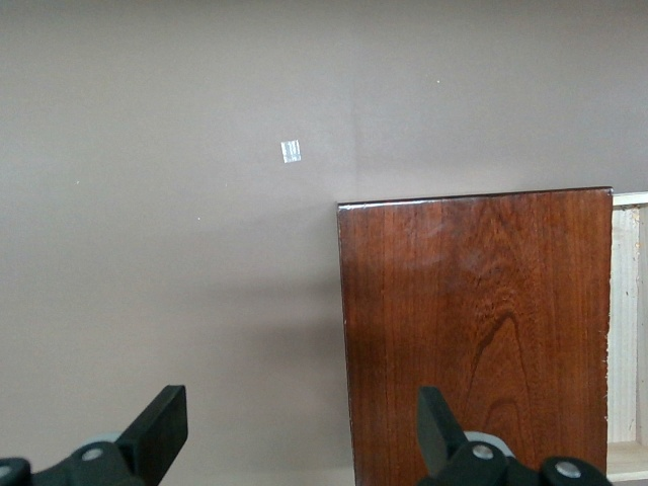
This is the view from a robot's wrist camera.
The surface at (563, 43) is how far from the camera? A rough figure will do. Tell me briefly.
About 54 centimetres.

The surface at (546, 384) is how far from the camera? A rough figure will do. Tell me briefly.
About 38 centimetres.

The surface at (412, 298) is how far from the camera? A rough figure will do. Tell me briefly.
About 37 centimetres.

The surface at (591, 405) is how far from the camera? A rough figure will do. Tell me briefly.
About 39 centimetres.

The surface at (187, 322) is how far from the camera? A rough figure will do. Tell me briefly.
About 59 centimetres.

